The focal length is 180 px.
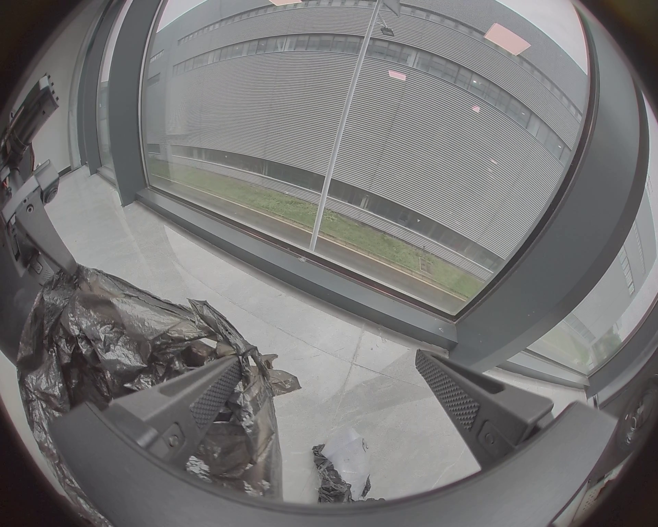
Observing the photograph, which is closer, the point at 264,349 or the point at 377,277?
the point at 264,349

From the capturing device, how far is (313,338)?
37.8 centimetres

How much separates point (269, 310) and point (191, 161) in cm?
57.1

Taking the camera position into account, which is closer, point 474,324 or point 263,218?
point 474,324

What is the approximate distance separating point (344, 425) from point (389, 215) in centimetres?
43.1

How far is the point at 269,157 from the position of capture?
387 millimetres

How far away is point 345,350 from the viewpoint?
0.374 metres

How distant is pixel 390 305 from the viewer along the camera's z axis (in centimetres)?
43.8

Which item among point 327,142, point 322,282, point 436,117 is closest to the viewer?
point 436,117

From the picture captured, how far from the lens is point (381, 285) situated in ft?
1.558

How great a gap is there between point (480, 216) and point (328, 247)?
0.372 meters

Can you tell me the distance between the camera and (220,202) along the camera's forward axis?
0.521m

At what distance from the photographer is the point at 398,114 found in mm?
255

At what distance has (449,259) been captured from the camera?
373 millimetres

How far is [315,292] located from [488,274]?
0.446 m

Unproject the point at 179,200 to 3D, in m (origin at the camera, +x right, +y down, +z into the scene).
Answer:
(-0.607, -0.261, 0.570)

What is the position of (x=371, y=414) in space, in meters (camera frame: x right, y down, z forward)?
(0.082, 0.290, 0.277)

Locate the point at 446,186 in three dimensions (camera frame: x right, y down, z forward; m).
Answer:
(0.232, -0.153, 0.296)

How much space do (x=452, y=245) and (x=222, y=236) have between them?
0.613m

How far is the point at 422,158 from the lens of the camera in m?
0.286

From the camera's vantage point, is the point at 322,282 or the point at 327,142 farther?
the point at 322,282

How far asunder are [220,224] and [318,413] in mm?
581

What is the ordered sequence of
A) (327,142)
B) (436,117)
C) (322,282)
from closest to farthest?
(436,117) < (327,142) < (322,282)
